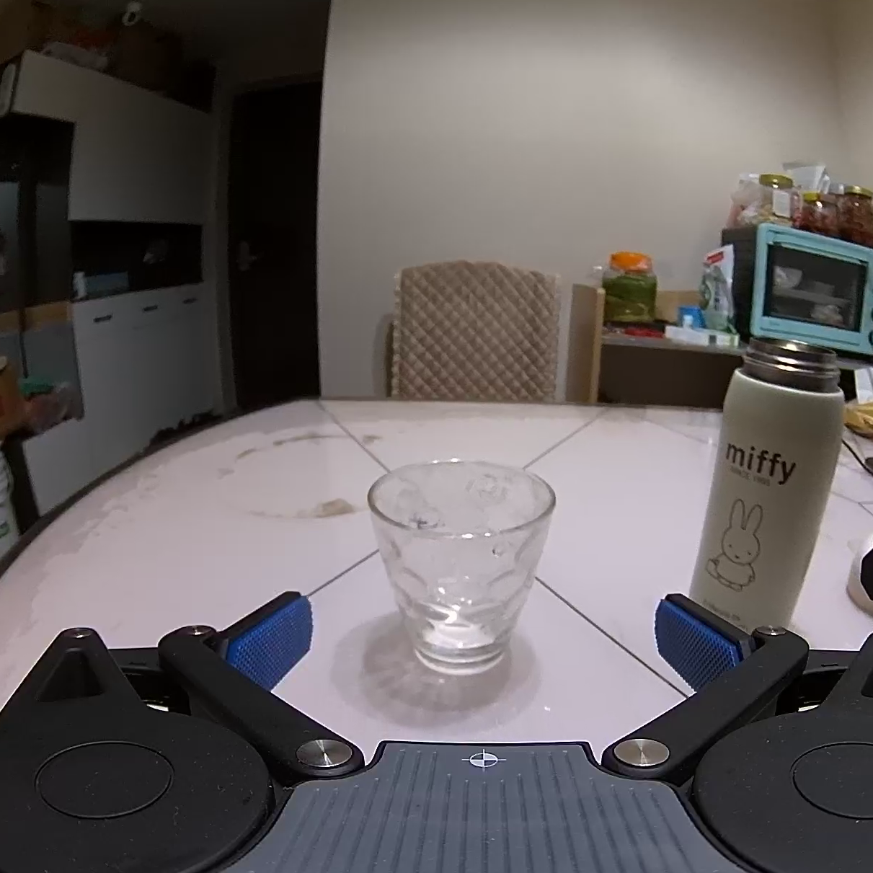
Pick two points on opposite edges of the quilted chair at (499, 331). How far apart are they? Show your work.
Actual size ≈ 42.6 cm
Opposite edges: (391, 328), (560, 333)
Size in pixels = √((560 - 391)² + (333 - 328)²) = 169 px
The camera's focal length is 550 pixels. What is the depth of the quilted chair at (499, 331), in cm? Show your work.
Depth = focal length × actual size / size in pixels = 550 × 42.6 / 169 = 138.6 cm
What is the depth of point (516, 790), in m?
0.055
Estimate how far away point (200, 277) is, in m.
2.751
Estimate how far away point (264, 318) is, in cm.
293.0
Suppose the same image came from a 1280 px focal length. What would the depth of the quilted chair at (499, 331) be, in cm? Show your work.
Depth = focal length × actual size / size in pixels = 1280 × 42.6 / 169 = 322.7 cm
